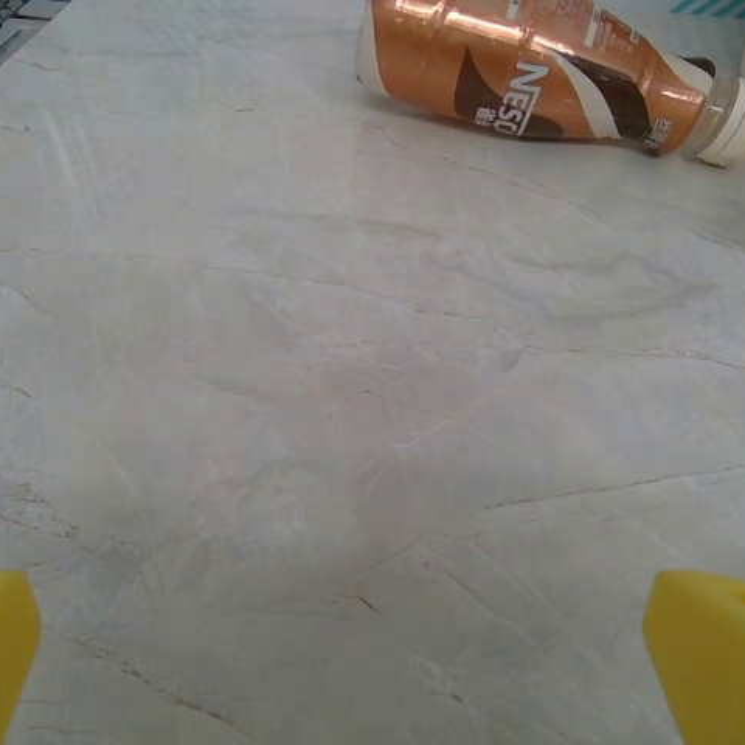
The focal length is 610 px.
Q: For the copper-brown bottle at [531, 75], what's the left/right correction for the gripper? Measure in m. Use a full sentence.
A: The left-right offset of the copper-brown bottle at [531, 75] with respect to the end effector is 0.07 m to the right.
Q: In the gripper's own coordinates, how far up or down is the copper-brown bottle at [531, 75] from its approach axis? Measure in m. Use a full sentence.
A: On the wrist cam picture, the copper-brown bottle at [531, 75] is away from where the fingers aim, vertically, by 0.07 m up.
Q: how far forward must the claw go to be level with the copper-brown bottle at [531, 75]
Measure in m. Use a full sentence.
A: To be level with the copper-brown bottle at [531, 75], the gripper must still advance 0.18 m.
